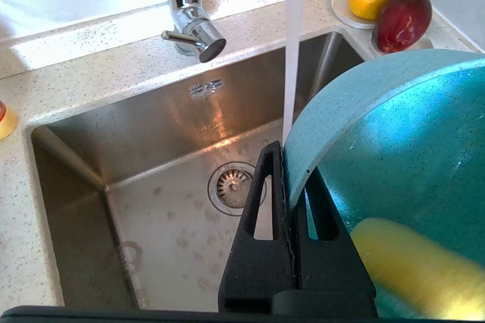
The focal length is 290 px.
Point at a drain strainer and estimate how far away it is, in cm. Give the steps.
Location: (230, 180)
Edge pixels: (221, 211), (236, 162)
Apparent size = sqrt((236 - 221)**2 + (211 - 162)**2) = 51 px
Real size ~ 10.7 cm
Depth = focal length * real size / apparent size = 290 * 10.7 / 51 = 60.8 cm
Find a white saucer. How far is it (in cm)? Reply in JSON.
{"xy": [350, 19], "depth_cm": 53.4}
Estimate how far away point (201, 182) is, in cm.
59.0
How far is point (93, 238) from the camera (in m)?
0.420
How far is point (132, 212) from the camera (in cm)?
54.6
